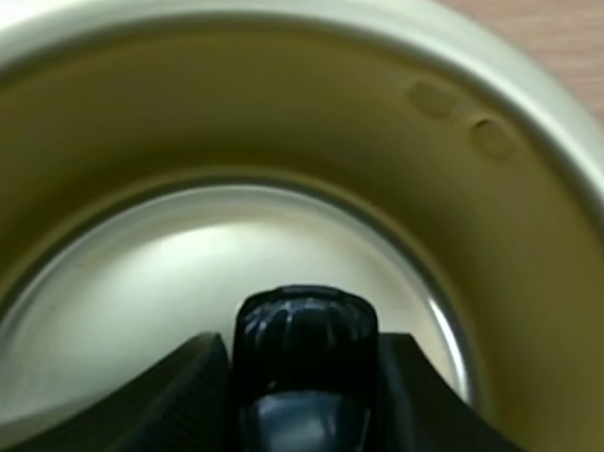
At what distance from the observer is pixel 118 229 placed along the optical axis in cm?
15.9

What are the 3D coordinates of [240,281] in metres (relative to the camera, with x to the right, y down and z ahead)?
(-0.015, 0.014, 0.163)

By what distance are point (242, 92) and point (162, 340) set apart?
0.064 metres

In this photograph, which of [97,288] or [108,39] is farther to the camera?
[97,288]

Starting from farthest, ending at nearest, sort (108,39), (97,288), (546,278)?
1. (97,288)
2. (546,278)
3. (108,39)

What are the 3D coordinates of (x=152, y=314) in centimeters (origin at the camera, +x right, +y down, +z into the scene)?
(-3.5, 2.1, 15.8)

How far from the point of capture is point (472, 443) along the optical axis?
0.072 m

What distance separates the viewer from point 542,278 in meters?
0.133

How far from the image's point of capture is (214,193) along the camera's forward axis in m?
0.165

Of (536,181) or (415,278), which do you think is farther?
(415,278)

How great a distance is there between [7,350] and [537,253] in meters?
0.119

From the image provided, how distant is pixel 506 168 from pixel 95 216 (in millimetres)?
96

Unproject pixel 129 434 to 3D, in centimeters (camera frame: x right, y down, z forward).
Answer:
(-2.0, 2.5, 8.0)

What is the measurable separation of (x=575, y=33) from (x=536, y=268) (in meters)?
0.115

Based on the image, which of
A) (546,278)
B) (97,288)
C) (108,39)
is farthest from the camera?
(97,288)

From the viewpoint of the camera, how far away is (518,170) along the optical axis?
122 mm

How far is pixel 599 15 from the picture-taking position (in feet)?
0.693

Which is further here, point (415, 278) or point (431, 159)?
point (415, 278)

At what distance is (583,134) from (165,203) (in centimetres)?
10.0

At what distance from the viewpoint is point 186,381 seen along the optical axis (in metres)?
0.099

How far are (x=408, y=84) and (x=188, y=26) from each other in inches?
1.64

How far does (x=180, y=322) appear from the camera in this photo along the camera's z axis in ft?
0.521

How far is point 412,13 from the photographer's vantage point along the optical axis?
11.2 cm
